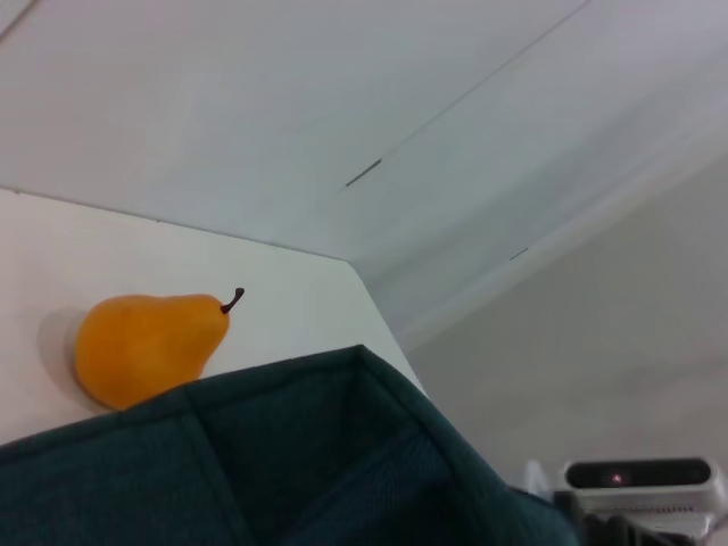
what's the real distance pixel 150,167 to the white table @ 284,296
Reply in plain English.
Somewhere around 219 mm.
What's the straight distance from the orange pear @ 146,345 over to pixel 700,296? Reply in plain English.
My estimate is 1360 mm.
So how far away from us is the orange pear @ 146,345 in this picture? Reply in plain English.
It's 373 mm away.
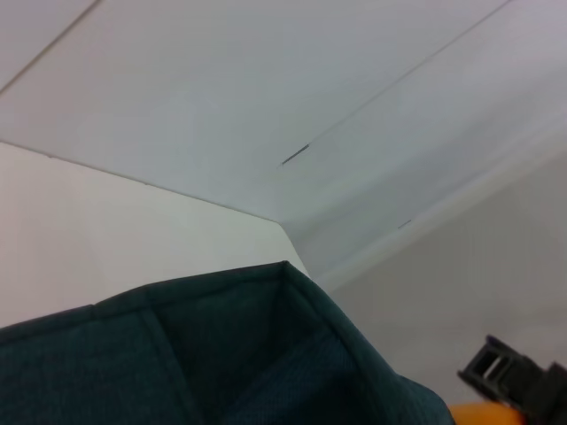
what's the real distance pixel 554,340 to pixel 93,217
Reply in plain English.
Somewhere around 1378 mm.
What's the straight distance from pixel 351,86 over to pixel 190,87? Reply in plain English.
My estimate is 205 mm.
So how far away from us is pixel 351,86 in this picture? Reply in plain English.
It's 596 mm away.
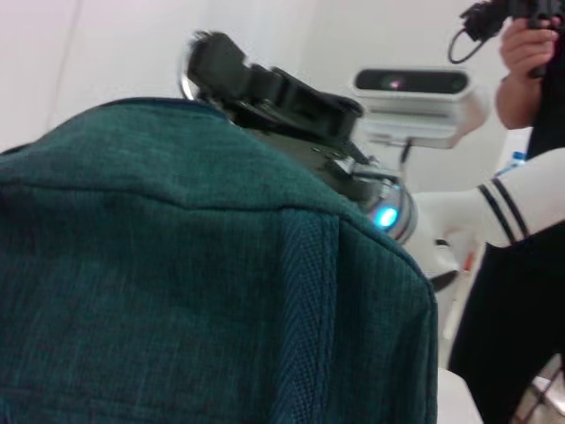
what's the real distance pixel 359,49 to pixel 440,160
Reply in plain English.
Somewhere around 397 mm.
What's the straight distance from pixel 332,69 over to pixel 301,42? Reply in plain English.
My estimate is 117 mm.
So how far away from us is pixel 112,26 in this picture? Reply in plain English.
It's 680 mm away.
